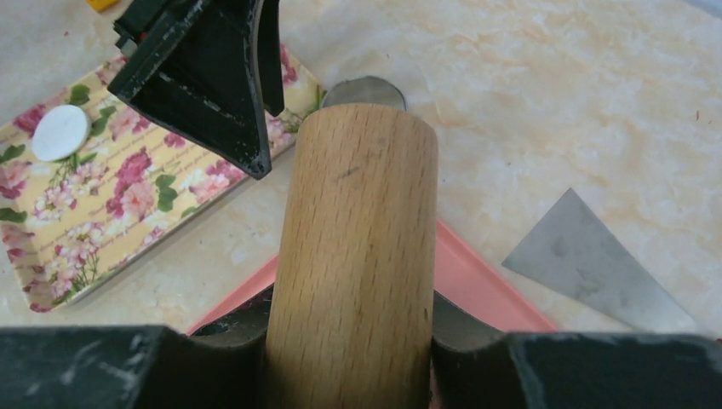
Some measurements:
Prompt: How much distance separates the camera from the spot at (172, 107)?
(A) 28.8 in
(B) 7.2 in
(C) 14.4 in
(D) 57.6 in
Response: B

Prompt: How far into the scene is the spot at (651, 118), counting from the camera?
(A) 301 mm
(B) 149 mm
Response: A

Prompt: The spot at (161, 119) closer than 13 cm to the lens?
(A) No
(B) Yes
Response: A

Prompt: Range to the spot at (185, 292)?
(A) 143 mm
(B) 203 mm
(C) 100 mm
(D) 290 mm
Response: D

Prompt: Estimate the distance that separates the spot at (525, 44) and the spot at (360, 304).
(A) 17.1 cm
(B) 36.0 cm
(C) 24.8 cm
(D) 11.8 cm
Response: B

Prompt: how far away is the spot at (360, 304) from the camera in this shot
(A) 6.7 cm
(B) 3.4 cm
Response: A

